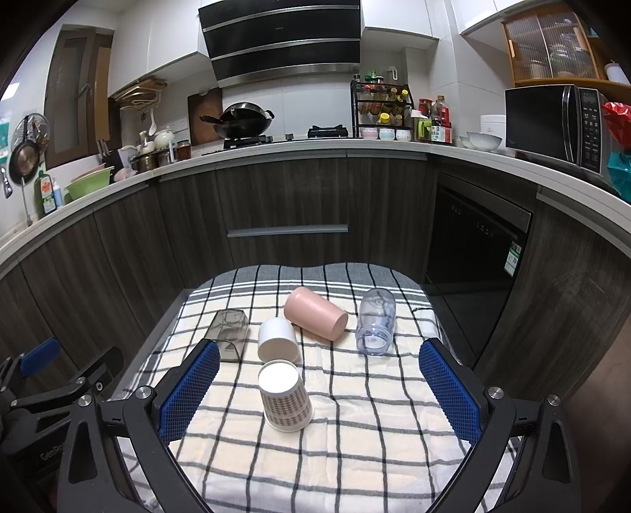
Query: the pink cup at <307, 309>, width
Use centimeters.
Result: 6.6 cm.
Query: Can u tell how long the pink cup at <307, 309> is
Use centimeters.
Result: 11.9 cm.
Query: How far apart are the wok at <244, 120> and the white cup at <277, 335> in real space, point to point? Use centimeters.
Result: 111.6 cm.
